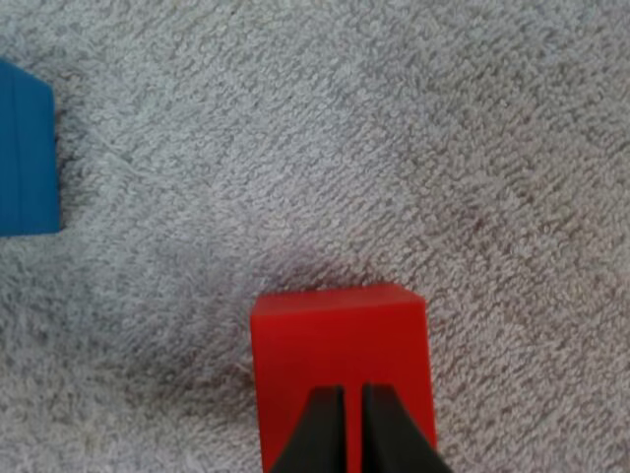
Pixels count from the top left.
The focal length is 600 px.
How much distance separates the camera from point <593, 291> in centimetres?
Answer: 18
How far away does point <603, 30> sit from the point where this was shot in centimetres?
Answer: 18
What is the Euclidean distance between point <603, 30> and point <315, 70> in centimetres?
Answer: 8
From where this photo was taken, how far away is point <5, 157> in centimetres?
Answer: 13
